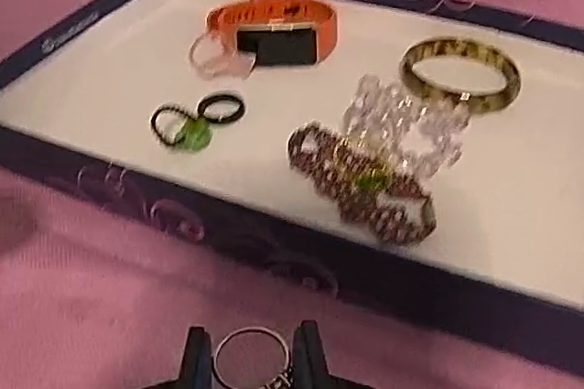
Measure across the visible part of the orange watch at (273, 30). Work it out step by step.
True span ≈ 6.6 cm
Opposite edges: (213, 33), (337, 28)
Apparent span = √((337 - 213)² + (33 - 28)²) = 124 px
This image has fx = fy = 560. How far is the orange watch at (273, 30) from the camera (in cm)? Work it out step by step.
Distance from the camera = focal length × true span / apparent span = 560 × 6.6 / 124 = 29.8 cm
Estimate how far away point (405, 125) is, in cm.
23.9
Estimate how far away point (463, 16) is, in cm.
27.7
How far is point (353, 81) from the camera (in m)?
0.272
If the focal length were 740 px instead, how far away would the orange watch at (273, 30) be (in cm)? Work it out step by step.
Distance from the camera = focal length × true span / apparent span = 740 × 6.6 / 124 = 39.4 cm
